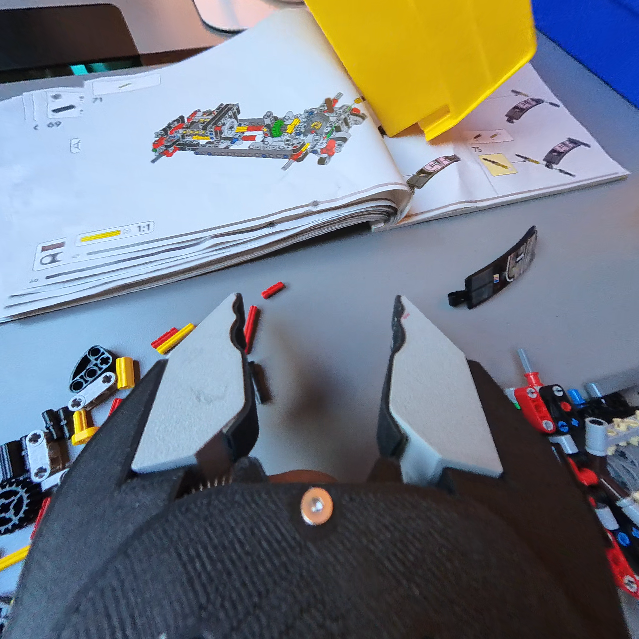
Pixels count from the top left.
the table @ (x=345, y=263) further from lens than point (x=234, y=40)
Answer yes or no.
No.
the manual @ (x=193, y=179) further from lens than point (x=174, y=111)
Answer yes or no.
No.
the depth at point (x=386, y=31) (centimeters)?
18.4
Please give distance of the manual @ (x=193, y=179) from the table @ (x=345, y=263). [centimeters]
11.7
